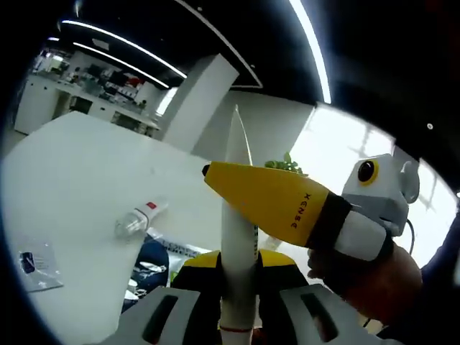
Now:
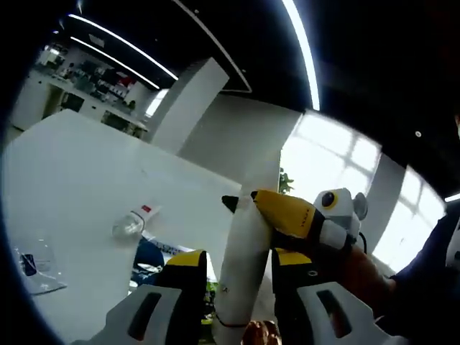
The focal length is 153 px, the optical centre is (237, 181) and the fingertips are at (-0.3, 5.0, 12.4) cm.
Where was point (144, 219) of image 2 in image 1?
[148, 216]
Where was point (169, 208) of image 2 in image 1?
[178, 205]
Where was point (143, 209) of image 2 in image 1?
[148, 206]
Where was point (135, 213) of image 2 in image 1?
[138, 210]
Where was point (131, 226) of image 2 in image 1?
[133, 223]
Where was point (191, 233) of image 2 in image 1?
[200, 232]
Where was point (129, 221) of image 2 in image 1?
[131, 218]
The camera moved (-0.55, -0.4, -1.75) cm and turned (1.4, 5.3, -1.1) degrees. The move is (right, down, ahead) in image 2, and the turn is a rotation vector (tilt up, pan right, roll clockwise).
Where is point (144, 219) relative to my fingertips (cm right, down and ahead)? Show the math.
In image 1: (148, 216)
Lens distortion: too large to triangulate
Depth by eye: about 18.7 cm
Right of the camera: about -13.3 cm
Down from the camera: about 5.5 cm
Offset = (right, down, depth) - fingertips = (-13.3, 5.5, 18.7) - (-0.3, 5.0, 12.4) = (-13.0, 0.5, 6.3) cm
Would the fingertips close on that exact spot? no
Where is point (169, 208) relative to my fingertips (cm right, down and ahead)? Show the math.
In image 1: (178, 205)
Lens distortion: small
Corrected for the turn = (178, 205) rotated by (-1.4, -5.3, 1.1) degrees = (160, 209)
Parallax in x = 160 - 169 = -9 px, too small to triangulate
Depth by eye: about 31.7 cm
Right of the camera: about -15.3 cm
Down from the camera: about 5.9 cm
Offset = (right, down, depth) - fingertips = (-15.3, 5.9, 31.7) - (-0.3, 5.0, 12.4) = (-15.0, 0.9, 19.3) cm
Would the fingertips close on that exact spot? no
